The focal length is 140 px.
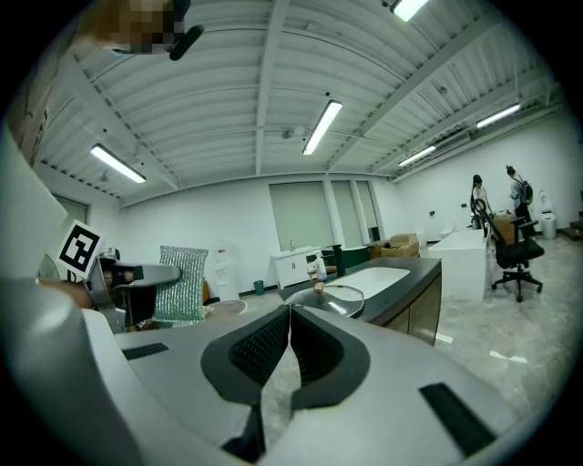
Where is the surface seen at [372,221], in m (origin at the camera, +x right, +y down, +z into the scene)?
(2.642, -0.542, 4.141)

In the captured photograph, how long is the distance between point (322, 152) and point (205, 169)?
2657 mm

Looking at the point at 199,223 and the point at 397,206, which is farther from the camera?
the point at 397,206

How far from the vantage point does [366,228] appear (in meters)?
3.789

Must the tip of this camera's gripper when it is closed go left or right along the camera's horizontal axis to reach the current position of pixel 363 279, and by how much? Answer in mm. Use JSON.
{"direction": "right", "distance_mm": 422}

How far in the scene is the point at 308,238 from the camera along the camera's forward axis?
11.381 ft

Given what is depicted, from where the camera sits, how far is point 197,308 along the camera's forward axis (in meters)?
0.186

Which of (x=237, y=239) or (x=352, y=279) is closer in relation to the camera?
(x=352, y=279)

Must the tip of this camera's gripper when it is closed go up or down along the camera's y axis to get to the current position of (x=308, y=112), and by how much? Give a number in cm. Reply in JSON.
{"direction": "up", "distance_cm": 199.1}

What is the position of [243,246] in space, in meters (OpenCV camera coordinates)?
(-1.071, 0.182, 2.953)

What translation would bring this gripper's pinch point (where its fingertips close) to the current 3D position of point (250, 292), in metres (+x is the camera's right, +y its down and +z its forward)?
(-0.911, 1.173, 2.791)

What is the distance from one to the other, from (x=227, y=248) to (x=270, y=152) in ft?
7.230

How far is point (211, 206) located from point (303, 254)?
234.5 centimetres

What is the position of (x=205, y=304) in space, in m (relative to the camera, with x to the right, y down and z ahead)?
(-1.800, 1.385, 2.424)

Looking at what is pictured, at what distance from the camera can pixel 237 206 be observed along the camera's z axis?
300.2 centimetres

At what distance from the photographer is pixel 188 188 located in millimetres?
2735

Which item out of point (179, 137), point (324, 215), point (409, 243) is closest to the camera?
point (179, 137)

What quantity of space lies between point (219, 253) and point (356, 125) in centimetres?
363.0

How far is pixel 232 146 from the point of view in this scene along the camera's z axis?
2.083 metres

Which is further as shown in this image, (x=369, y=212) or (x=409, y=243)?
(x=369, y=212)

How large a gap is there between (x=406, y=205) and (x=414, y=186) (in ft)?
2.545

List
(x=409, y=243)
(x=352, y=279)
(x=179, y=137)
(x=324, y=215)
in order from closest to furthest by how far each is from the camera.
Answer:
(x=352, y=279), (x=179, y=137), (x=409, y=243), (x=324, y=215)

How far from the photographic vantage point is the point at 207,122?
4.684ft

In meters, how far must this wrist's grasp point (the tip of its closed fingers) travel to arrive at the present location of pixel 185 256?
0.208

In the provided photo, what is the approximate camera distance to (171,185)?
7.513ft

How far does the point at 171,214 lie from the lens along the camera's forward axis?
259.6cm

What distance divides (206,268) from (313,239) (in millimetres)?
2650
